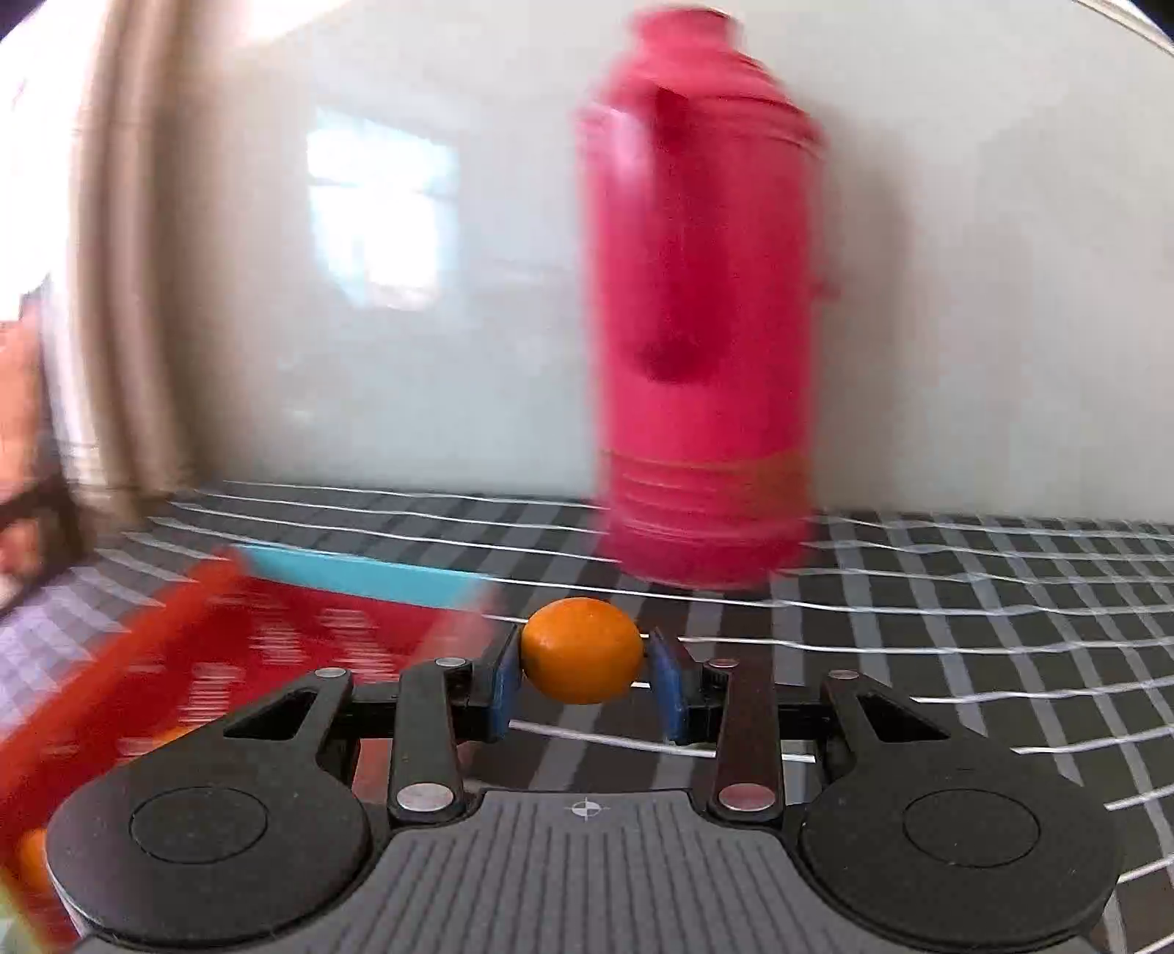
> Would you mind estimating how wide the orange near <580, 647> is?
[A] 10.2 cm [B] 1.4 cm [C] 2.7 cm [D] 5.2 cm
[C]
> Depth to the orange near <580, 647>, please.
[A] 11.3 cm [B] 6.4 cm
[A]
